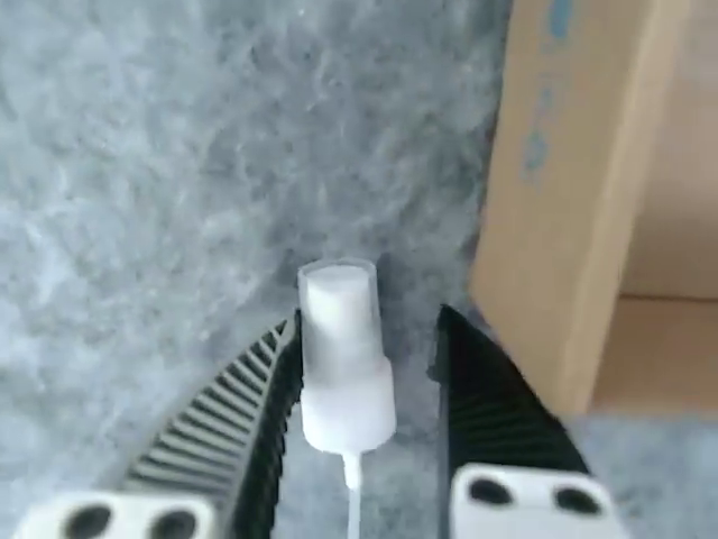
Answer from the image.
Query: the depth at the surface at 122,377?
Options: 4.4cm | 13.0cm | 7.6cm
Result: 13.0cm
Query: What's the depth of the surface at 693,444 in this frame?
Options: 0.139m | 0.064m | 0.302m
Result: 0.139m
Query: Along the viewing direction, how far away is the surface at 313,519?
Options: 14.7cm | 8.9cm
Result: 14.7cm
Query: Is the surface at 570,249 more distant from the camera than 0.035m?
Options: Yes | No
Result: Yes
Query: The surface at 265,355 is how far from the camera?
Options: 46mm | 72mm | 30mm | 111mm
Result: 111mm
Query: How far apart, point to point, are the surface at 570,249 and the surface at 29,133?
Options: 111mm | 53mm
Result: 111mm
